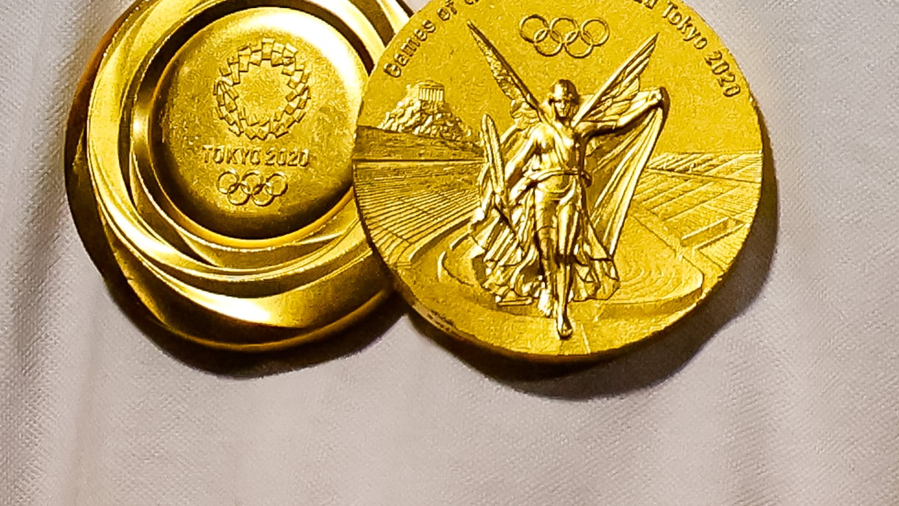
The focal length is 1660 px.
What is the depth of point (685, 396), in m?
0.337
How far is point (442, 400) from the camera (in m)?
0.341
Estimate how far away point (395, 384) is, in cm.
34.4
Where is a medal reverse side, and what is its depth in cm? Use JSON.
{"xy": [234, 147], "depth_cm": 35.7}
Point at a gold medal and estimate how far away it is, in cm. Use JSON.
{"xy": [555, 159], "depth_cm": 33.9}
